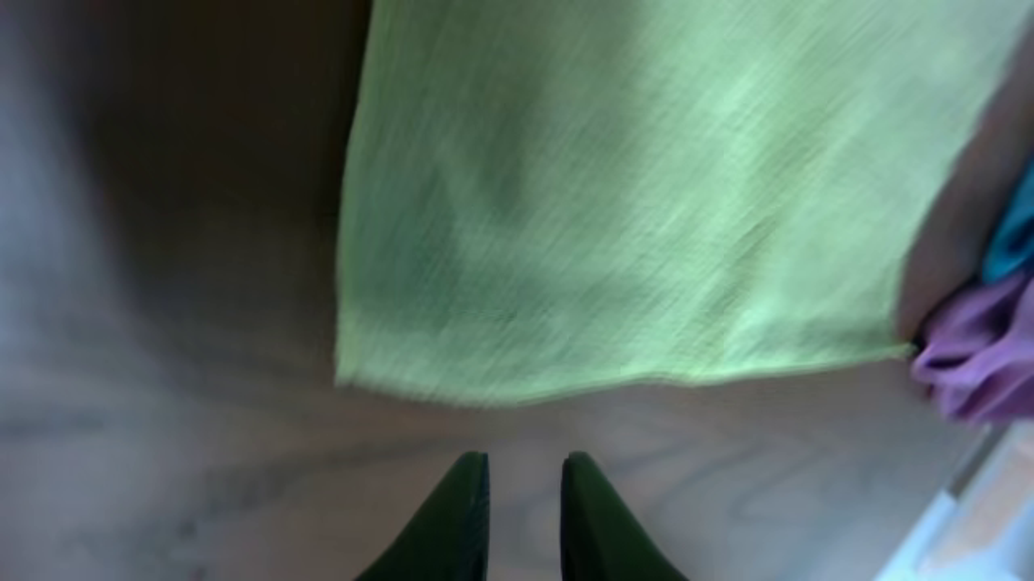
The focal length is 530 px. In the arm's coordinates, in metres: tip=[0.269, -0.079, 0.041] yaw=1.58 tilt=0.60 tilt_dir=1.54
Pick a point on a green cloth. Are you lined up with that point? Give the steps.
Green cloth: at (648, 170)
Going straight down, the gripper lands at: (404, 348)
Offset right in the image ≈ 0.077 m
Offset up in the image ≈ 0.035 m
Image right, in the arm's axes = (cos(yaw), sin(yaw)) = (cos(1.58), sin(1.58)) = (-0.009, 1.000)
Image up, in the arm's axes = (-sin(yaw), cos(yaw)) = (-1.000, -0.009)
Move = offset right × image right + offset up × image up = 0.077 × (-0.009, 1.000) + 0.035 × (-1.000, -0.009) = (-0.036, 0.077) m
Goal = tip + move = (0.269, -0.079) + (-0.036, 0.077) = (0.233, -0.002) m
Length of the move = √((-0.036)² + 0.077²) = 0.085 m
Lined up (within 0.02 m)? 0.085 ≥ 0.02, so no
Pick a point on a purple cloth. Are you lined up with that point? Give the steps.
Purple cloth: at (975, 362)
Going straight down, the gripper lands at: (404, 348)
Offset right in the image ≈ 0.398 m
Offset up in the image ≈ -0.135 m
Image right, in the arm's axes = (cos(yaw), sin(yaw)) = (cos(1.58), sin(1.58)) = (-0.009, 1.000)
Image up, in the arm's axes = (-sin(yaw), cos(yaw)) = (-1.000, -0.009)
Move = offset right × image right + offset up × image up = 0.398 × (-0.009, 1.000) + (-0.135) × (-1.000, -0.009) = (0.131, 0.399) m
Goal = tip + move = (0.269, -0.079) + (0.131, 0.399) = (0.400, 0.320) m
Length of the move = √(0.131² + 0.399²) = 0.420 m
Lined up (within 0.02 m)? 0.420 ≥ 0.02, so no
